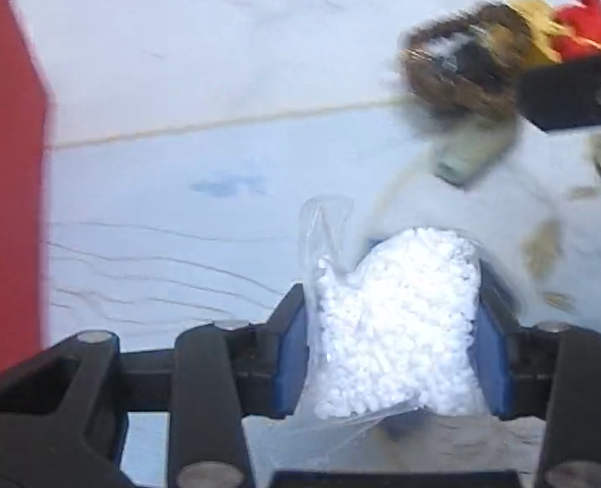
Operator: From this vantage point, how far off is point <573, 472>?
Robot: 6.1 centimeters
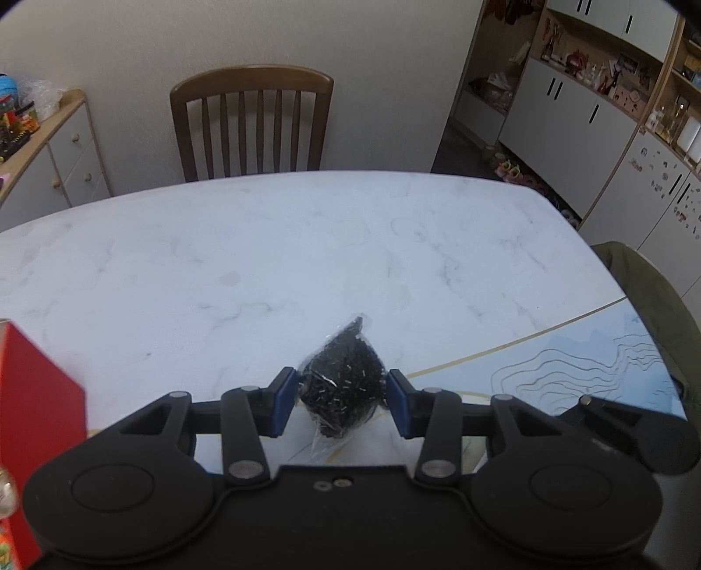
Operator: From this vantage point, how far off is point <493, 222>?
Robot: 41.8 centimeters
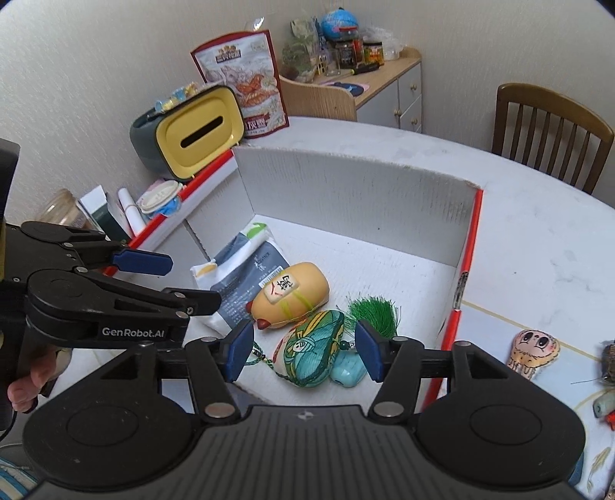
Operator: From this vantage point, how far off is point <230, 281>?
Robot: 26.7 centimeters
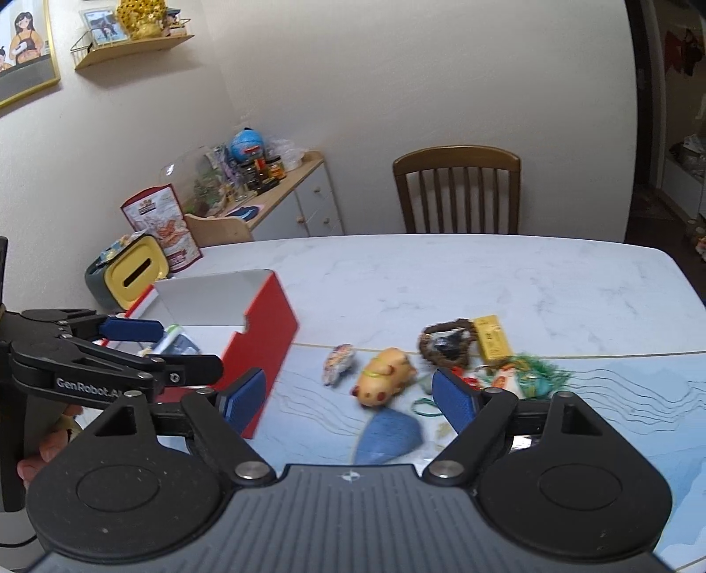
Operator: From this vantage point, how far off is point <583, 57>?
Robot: 68.3 centimeters
